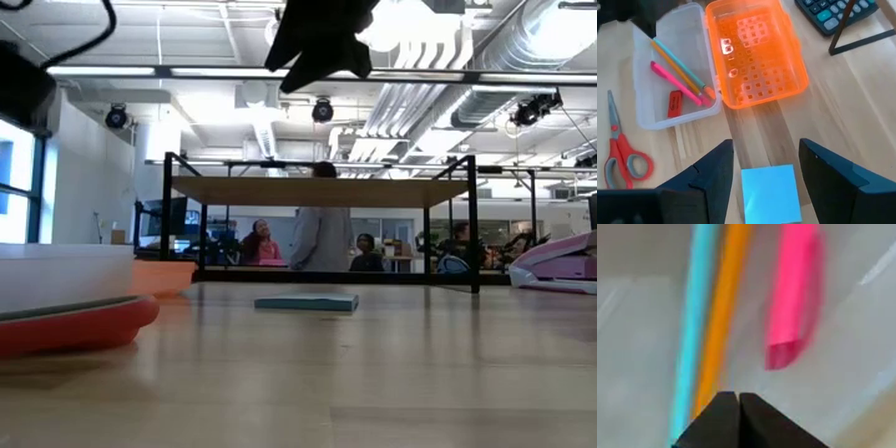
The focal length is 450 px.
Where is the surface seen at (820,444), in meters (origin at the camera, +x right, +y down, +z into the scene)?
(0.013, 0.019, 0.080)

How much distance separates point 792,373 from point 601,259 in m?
0.093

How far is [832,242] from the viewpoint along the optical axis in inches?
6.78

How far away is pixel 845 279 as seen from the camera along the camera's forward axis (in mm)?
181

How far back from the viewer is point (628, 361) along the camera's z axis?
176 millimetres

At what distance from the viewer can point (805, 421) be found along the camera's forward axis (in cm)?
20.8

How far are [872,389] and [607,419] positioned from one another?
11.8 cm

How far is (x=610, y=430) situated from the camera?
18.6 centimetres

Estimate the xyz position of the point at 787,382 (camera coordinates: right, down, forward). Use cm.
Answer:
(1.7, 2.0, 19.7)

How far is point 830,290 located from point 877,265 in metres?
0.020

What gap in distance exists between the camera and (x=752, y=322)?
0.589 feet

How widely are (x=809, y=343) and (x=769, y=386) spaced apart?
0.025m

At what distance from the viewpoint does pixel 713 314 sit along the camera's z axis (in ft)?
0.551

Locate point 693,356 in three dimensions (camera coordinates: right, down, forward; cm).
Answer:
(-2.1, 0.8, 17.2)

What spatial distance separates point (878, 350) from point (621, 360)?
0.360 feet

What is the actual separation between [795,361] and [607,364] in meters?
0.078

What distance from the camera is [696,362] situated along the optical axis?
6.85 inches

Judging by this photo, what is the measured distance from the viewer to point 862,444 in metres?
0.222
